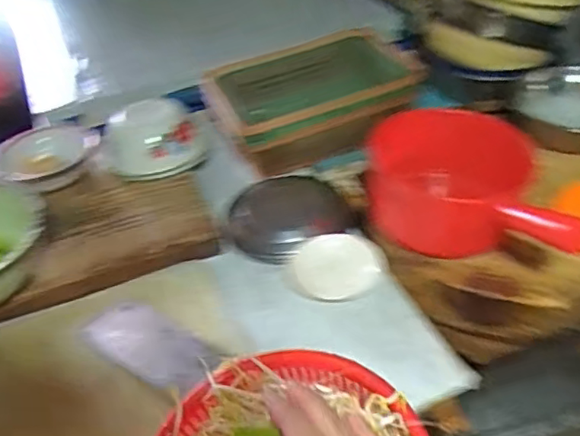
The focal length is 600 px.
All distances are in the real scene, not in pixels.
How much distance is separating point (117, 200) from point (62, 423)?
14.16 inches

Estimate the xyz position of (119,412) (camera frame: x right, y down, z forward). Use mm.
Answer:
(-179, 205, 626)

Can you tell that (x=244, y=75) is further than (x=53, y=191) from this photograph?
Yes

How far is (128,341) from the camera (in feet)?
2.241

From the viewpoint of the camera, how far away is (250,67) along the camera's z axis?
1.078 metres

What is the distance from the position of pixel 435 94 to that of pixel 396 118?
0.624 feet

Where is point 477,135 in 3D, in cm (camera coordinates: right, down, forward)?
(24.6, -10.8, 78.0)

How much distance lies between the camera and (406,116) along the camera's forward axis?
2.534 feet

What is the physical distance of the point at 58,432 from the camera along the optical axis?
61.8 cm

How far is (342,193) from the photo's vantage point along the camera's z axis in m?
0.875

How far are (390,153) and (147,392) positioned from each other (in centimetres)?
43.2

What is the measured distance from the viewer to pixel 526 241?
71.4 cm

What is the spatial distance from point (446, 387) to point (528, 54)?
1.989ft

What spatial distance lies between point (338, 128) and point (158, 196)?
11.24 inches

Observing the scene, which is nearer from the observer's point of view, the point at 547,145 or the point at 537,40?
the point at 547,145

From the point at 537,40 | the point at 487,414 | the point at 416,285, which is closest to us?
the point at 416,285

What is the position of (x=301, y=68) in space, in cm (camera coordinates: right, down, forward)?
(2.0, -26.6, 106.6)

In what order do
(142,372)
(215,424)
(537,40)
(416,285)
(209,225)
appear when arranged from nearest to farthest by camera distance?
(215,424) < (142,372) < (416,285) < (209,225) < (537,40)

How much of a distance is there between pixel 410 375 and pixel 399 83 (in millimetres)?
475

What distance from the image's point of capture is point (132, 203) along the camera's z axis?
2.886 ft

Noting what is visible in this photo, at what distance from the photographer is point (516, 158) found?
791 mm

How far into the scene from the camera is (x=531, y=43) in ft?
3.424

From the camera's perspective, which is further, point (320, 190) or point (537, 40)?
point (537, 40)
